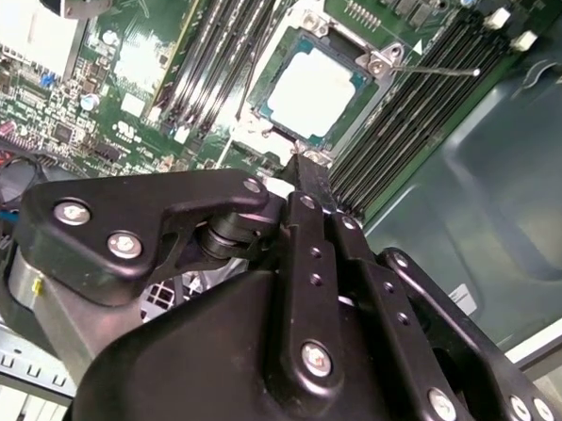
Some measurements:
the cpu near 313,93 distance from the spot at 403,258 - 0.14 m
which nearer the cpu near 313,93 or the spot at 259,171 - the cpu near 313,93
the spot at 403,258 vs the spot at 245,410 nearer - the spot at 245,410
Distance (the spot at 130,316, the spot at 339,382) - 0.04 m
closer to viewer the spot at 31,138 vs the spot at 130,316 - the spot at 130,316
